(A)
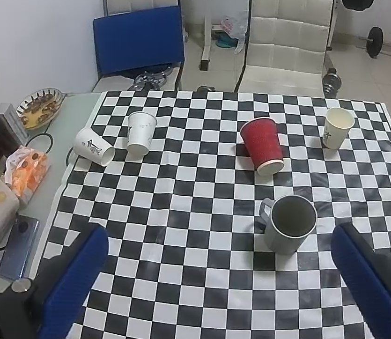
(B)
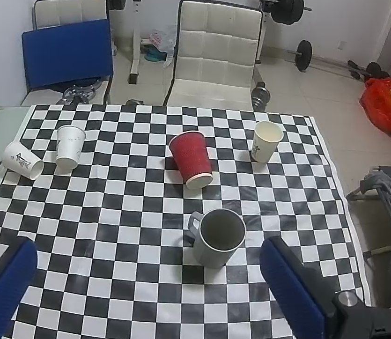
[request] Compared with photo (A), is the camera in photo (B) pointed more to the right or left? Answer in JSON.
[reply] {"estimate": "right"}
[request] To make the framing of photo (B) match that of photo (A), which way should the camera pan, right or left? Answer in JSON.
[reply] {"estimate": "left"}
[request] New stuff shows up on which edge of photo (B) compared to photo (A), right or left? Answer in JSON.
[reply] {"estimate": "right"}
